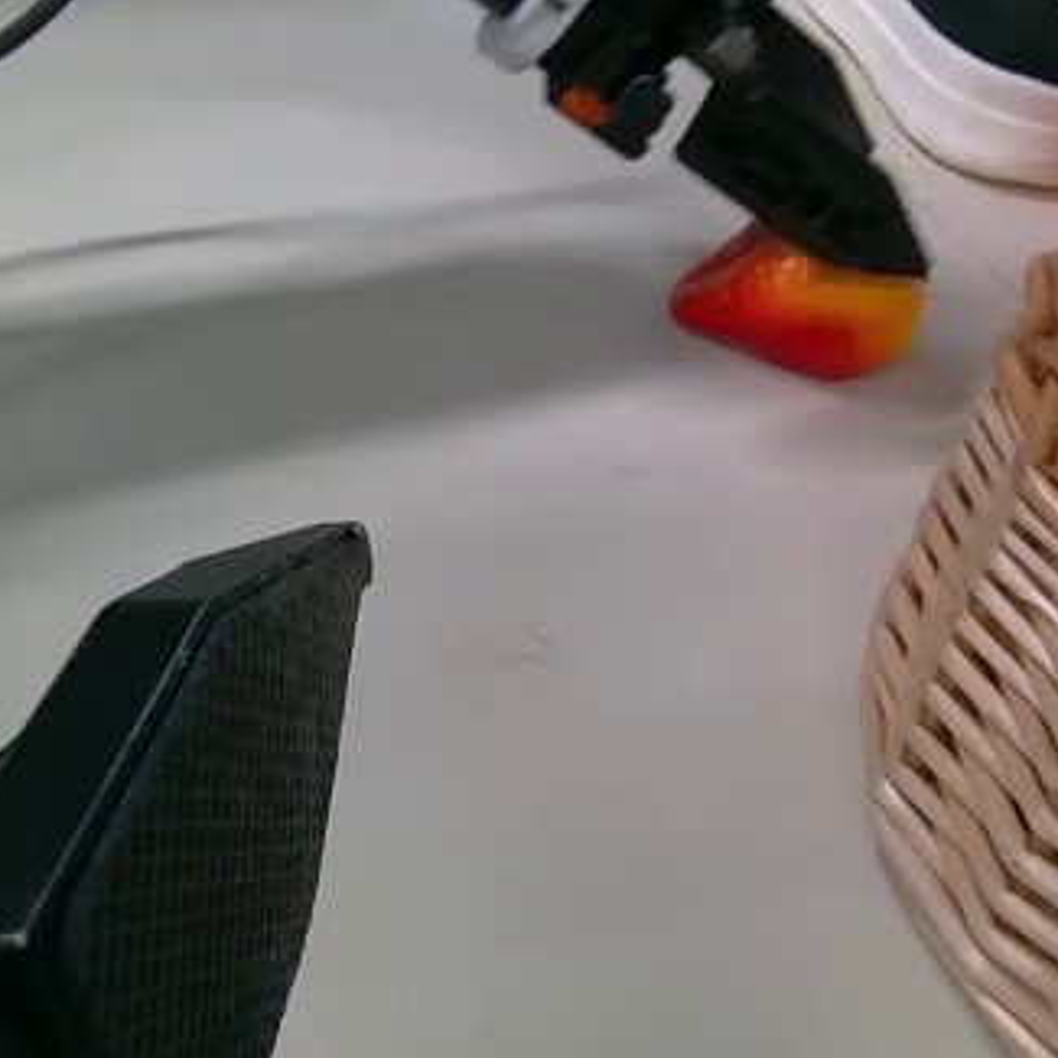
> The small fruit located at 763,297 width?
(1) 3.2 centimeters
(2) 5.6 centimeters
(1) 3.2 centimeters
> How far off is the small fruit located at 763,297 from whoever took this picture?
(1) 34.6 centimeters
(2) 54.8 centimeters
(1) 34.6 centimeters
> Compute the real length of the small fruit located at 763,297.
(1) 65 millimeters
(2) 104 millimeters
(1) 65 millimeters
